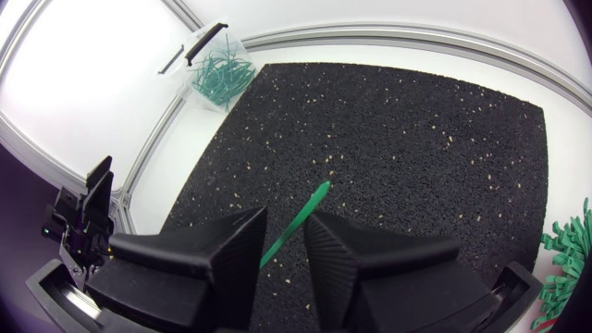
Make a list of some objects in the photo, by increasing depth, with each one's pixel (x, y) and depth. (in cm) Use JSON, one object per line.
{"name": "black rubber mat", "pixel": [413, 153], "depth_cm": 22.2}
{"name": "clear plastic bin", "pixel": [215, 66], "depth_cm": 42.0}
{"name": "teal zip tie bundle", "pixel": [223, 75], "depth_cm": 44.5}

